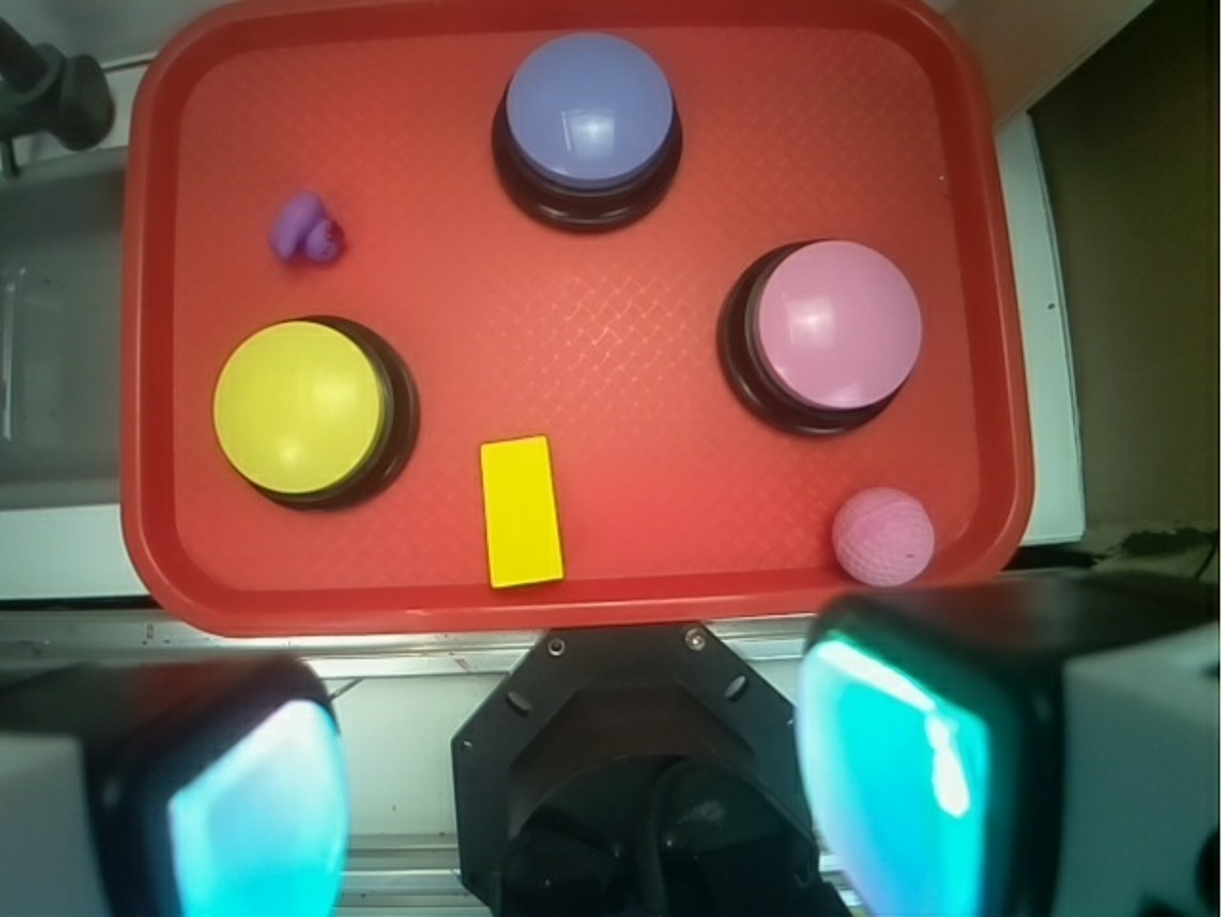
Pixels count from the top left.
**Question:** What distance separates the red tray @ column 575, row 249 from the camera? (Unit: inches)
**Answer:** 11.1 in

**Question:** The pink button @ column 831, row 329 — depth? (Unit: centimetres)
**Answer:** 24.9 cm

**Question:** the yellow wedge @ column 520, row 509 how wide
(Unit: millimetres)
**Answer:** 29 mm

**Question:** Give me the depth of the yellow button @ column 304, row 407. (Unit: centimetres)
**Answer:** 24.4 cm

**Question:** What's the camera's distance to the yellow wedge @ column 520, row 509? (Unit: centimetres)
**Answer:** 26.2 cm

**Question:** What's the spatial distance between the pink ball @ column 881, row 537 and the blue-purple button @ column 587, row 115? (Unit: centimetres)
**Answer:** 20.7 cm

